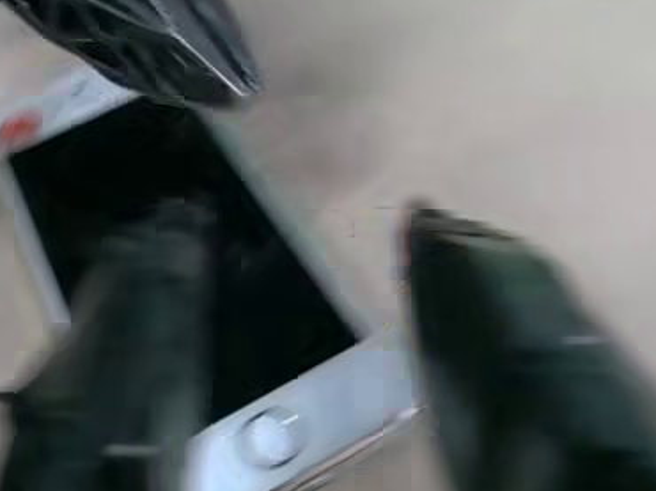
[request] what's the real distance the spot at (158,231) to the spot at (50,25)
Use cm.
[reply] roughly 6.1cm
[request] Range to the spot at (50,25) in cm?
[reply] roughly 12.1cm
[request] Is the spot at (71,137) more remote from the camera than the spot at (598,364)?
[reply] yes
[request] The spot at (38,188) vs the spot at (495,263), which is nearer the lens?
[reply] the spot at (495,263)
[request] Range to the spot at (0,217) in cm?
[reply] roughly 14.8cm
